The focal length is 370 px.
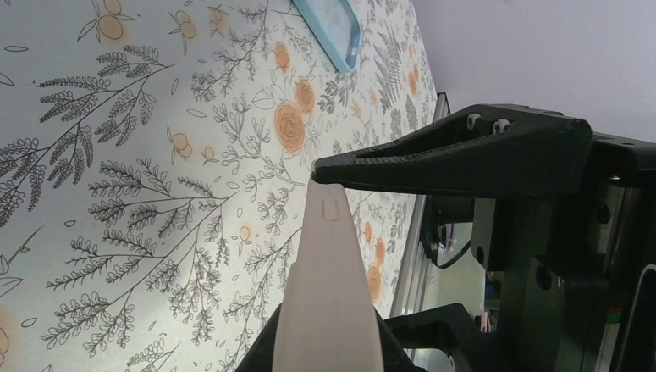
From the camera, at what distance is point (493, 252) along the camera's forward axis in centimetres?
15.9

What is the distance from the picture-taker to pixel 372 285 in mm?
396

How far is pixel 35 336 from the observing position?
0.423 ft

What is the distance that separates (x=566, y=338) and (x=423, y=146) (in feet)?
0.258

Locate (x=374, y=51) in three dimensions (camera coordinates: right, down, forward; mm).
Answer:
(59, -171, 468)

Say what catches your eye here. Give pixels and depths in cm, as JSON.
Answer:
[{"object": "light blue case", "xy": [322, 25], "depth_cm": 32.5}]

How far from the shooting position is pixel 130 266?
0.162 m

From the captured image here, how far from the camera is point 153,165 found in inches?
7.00

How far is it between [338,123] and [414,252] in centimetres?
25.8

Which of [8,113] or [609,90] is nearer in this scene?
[8,113]

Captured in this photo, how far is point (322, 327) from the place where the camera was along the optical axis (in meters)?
0.062

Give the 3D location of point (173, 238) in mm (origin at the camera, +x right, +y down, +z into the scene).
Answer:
(-79, 27, 184)

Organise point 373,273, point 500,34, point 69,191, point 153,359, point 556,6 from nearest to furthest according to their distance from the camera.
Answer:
point 69,191
point 153,359
point 373,273
point 556,6
point 500,34

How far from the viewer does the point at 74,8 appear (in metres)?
0.151

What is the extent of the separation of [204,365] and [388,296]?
0.280 meters

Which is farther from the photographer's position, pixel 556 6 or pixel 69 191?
pixel 556 6

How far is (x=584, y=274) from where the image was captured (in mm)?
117

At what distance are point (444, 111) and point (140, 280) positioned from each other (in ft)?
2.440
